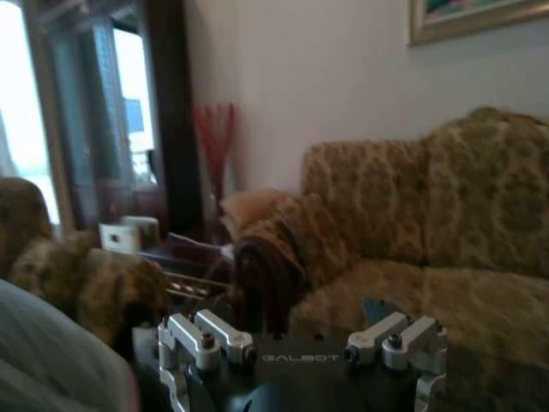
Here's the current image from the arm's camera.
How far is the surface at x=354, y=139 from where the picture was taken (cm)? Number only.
197.0
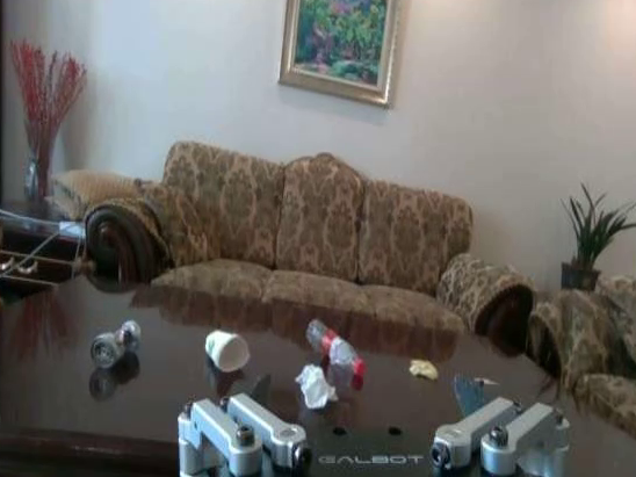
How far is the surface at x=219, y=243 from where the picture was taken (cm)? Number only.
245.3
